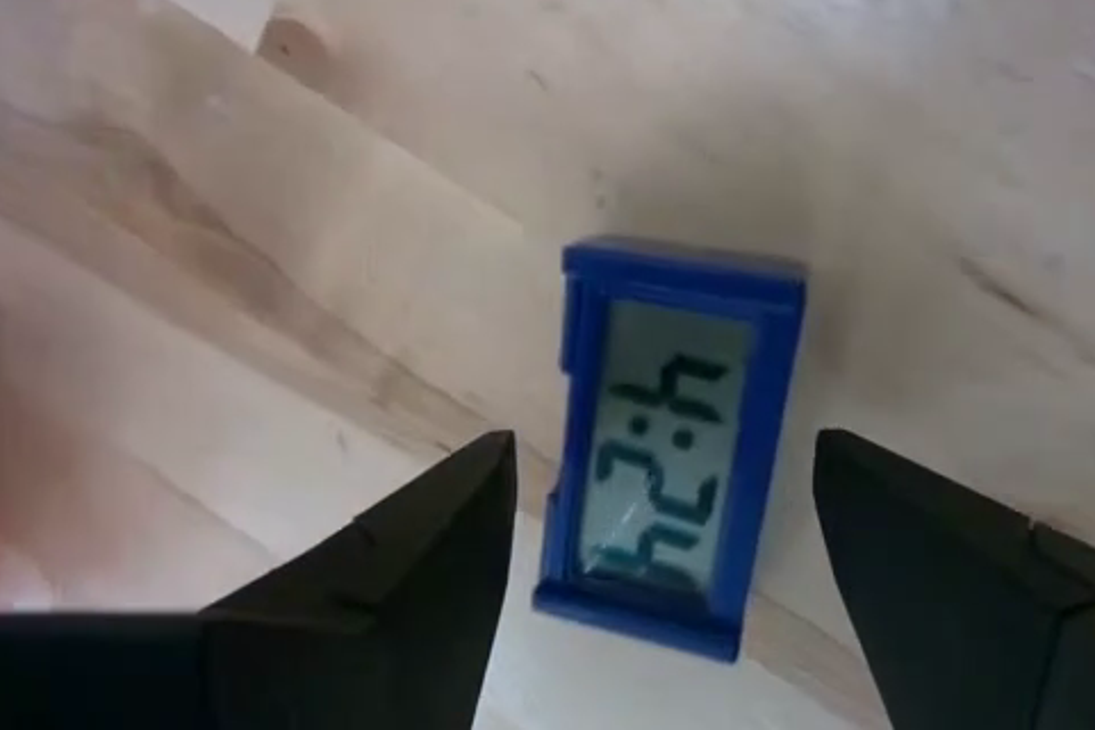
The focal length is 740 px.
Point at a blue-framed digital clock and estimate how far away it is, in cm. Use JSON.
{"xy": [684, 317], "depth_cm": 10.3}
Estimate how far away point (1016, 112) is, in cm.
10.0
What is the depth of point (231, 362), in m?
0.142
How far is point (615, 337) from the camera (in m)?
0.106
